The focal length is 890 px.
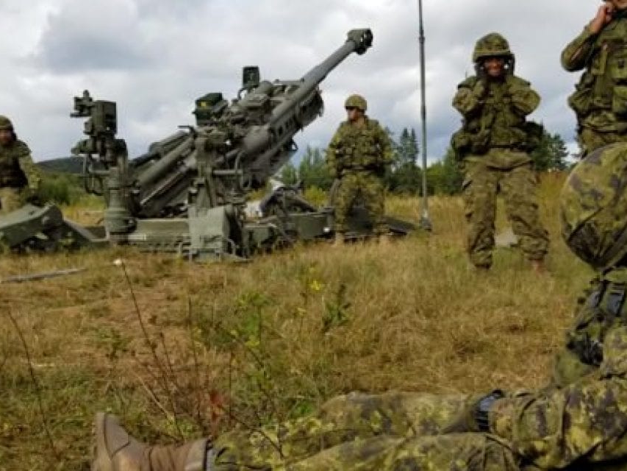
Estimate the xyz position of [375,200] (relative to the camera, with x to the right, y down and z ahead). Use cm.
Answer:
(74, -41, 1046)

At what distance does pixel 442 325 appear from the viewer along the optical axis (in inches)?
185

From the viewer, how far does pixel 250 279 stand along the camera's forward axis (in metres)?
6.78

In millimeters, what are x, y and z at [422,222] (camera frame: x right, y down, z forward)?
(1300, -154, 10595)

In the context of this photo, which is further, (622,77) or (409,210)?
(409,210)

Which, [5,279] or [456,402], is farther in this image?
[5,279]

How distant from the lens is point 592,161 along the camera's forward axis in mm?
2332

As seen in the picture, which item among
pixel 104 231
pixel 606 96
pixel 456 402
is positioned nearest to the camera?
pixel 456 402

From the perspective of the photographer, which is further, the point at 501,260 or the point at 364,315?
the point at 501,260

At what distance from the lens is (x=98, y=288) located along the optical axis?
23.2 ft

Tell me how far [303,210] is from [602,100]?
6033 millimetres

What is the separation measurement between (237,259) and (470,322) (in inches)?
158

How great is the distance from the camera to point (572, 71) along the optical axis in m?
5.49

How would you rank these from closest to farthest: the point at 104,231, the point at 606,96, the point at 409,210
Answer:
the point at 606,96 → the point at 104,231 → the point at 409,210

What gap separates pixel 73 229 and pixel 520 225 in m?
4.98

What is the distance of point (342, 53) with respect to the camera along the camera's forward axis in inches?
472

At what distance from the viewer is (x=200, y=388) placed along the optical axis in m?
3.46

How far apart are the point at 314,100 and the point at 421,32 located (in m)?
1.69

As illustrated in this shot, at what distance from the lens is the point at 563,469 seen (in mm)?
2049

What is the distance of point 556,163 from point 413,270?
71.4 ft

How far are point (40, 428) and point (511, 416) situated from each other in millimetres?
2039

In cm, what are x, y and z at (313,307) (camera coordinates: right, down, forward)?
(0, 40, 498)

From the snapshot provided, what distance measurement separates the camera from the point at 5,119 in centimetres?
993
